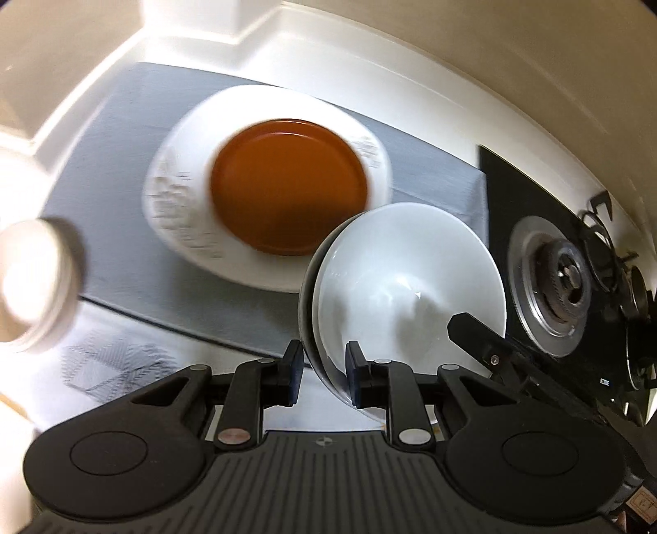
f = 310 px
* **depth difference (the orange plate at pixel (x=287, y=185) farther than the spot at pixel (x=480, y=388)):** 19.5 cm.
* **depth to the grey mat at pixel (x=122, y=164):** 25.2 cm.
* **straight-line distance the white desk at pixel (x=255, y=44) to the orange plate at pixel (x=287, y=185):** 24.9 cm.
